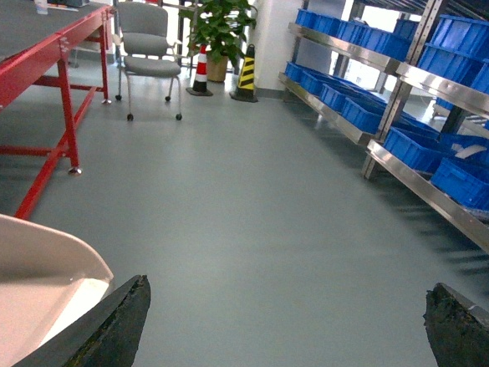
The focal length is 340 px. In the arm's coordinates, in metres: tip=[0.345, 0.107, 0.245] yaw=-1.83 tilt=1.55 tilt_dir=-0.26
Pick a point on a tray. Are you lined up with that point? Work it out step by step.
Tray: pixel (33, 285)
Going straight down, the gripper lands: below the image
Offset right in the image ~ -0.153 m
Offset up in the image ~ 0.093 m
Image right, in the arm's axes = (cos(yaw), sin(yaw)) = (cos(-1.83), sin(-1.83)) = (-0.256, -0.967)
Image up, in the arm's axes = (-sin(yaw), cos(yaw)) = (0.967, -0.256)
Move = offset right * image right + offset up * image up = -0.153 * (-0.256, -0.967) + 0.093 * (0.967, -0.256) = (0.129, 0.124) m
New position = tip + move = (0.345, 0.107) + (0.129, 0.124) = (0.474, 0.231) m
Length of the move = sqrt(0.129**2 + 0.124**2) = 0.179 m
Lined up (within 0.02 m)? 0.179 >= 0.02, so no
